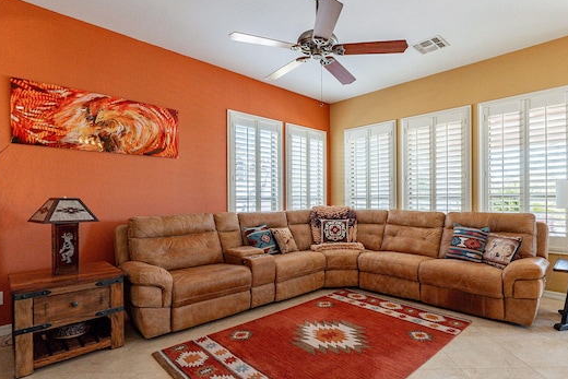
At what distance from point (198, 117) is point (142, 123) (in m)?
0.73

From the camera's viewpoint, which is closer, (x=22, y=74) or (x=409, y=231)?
(x=22, y=74)

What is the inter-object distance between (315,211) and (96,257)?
282cm

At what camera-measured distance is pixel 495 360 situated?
2.25 m

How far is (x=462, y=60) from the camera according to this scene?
13.4 feet

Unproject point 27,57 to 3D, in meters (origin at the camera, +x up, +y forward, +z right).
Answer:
(1.20, 3.06, -2.32)

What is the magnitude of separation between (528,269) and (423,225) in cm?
146

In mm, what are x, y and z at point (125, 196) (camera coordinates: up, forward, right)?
(-75, 3604, -1728)

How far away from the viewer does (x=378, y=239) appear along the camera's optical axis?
451 cm

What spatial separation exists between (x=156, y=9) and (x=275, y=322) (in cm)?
319

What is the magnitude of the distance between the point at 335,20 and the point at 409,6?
3.49 feet

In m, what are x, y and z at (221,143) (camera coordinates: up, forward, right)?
(0.63, 4.44, -0.85)

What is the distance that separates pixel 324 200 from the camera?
587 centimetres

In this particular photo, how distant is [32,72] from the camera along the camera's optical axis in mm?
3081

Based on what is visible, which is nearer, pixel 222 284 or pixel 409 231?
pixel 222 284

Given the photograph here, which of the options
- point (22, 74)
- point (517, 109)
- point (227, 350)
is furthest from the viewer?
point (517, 109)

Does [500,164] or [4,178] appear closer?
[4,178]

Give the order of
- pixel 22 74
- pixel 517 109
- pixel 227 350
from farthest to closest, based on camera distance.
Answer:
pixel 517 109
pixel 22 74
pixel 227 350

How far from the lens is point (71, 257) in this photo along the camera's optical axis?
268 cm

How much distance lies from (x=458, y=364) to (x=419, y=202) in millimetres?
2809

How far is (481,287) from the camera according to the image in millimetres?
2961

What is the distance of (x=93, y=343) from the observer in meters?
2.57

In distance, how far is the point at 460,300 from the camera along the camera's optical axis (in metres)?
3.14
